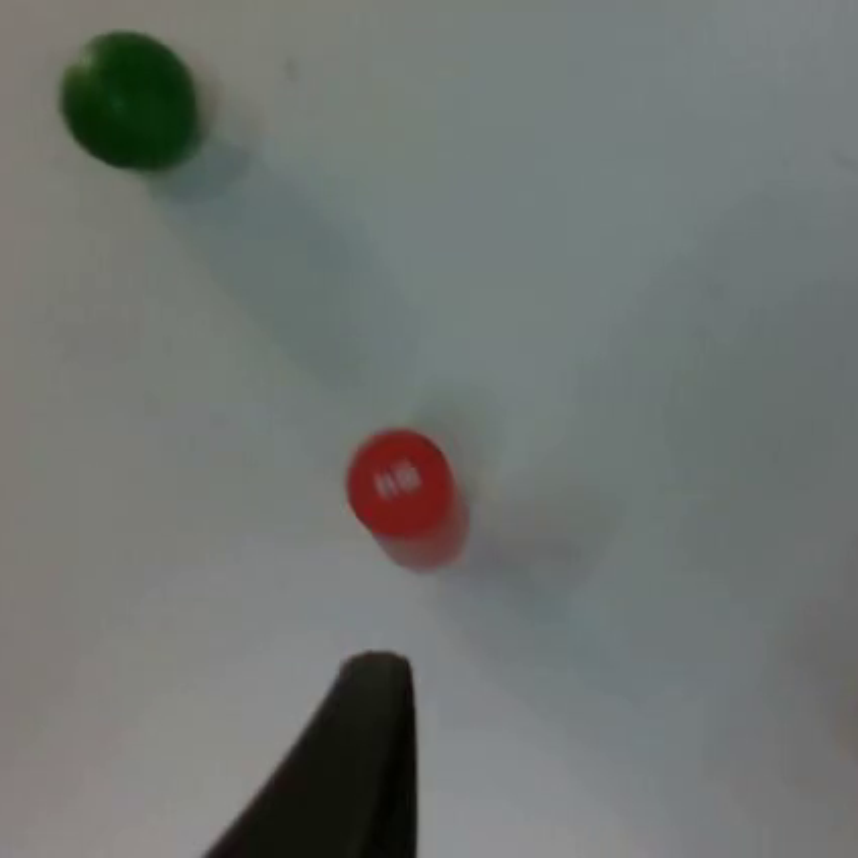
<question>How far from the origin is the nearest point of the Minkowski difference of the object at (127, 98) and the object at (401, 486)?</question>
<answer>126 millimeters.</answer>
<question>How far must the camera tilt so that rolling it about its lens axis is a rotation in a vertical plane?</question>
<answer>74 degrees.</answer>
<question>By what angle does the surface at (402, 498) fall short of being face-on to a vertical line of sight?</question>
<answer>9 degrees.</answer>
